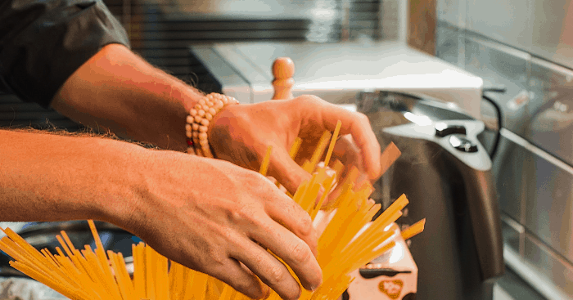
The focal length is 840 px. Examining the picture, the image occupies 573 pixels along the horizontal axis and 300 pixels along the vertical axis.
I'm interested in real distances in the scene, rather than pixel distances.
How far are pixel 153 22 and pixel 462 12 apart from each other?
87 cm

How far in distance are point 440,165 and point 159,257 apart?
0.38m

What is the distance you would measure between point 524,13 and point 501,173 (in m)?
0.24

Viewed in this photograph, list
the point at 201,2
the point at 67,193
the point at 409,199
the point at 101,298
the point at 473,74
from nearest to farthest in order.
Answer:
the point at 67,193
the point at 101,298
the point at 409,199
the point at 473,74
the point at 201,2

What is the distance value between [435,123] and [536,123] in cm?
25

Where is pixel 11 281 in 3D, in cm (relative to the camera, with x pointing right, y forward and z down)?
(-32, 95, 15)

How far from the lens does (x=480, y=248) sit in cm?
99

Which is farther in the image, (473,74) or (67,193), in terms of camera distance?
(473,74)

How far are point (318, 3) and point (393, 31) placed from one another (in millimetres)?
203

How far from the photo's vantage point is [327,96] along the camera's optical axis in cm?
119

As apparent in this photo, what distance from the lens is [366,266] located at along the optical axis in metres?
0.87

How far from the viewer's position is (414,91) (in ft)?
3.97

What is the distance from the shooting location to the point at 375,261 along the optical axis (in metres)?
0.89

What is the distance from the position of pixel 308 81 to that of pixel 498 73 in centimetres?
31

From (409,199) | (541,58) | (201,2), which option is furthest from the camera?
(201,2)

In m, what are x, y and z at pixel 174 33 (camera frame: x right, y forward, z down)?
(-0.28, 2.11, -0.29)

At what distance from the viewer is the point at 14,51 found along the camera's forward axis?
3.24ft

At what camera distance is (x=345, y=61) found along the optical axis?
1.41 metres

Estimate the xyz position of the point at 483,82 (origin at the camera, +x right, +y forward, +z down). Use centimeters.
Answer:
(31, 137, -11)

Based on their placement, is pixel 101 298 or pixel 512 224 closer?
pixel 101 298

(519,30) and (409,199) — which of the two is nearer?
(409,199)

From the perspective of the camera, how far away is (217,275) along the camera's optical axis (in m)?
0.59

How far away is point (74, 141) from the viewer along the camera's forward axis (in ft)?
1.95
